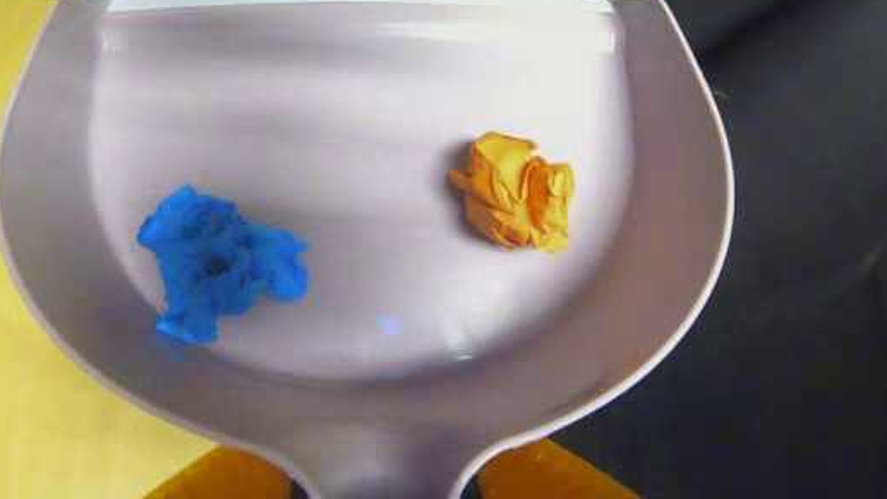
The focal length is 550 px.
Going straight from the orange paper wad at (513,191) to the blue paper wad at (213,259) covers 0.094 m.
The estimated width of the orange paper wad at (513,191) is 0.038 m.
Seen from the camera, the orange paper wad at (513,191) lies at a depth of 0.163 m.
